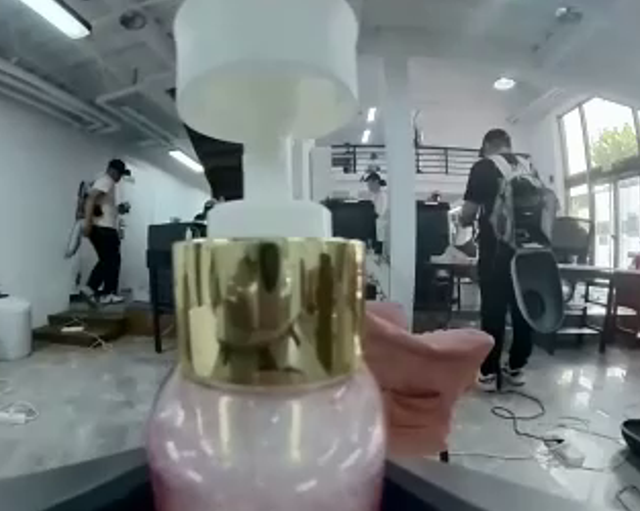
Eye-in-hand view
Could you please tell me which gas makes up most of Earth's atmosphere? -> Nitrogen
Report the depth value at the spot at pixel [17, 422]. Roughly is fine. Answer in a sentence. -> The spot at pixel [17, 422] is at a depth of 1.0 meters.
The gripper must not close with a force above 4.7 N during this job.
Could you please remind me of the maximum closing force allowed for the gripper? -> The maximum closing force allowed is 4.7 N.
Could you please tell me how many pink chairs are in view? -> One
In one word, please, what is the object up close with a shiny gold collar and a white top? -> Bottle
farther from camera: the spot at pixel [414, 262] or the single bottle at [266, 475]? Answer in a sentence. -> Of the spot at pixel [414, 262] and the single bottle at [266, 475], the more remote from the camera is the spot at pixel [414, 262].
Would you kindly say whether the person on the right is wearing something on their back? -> Yes, they are
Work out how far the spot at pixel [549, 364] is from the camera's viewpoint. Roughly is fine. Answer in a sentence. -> The estimated depth of the spot at pixel [549, 364] from the camera is 2.1 meters.
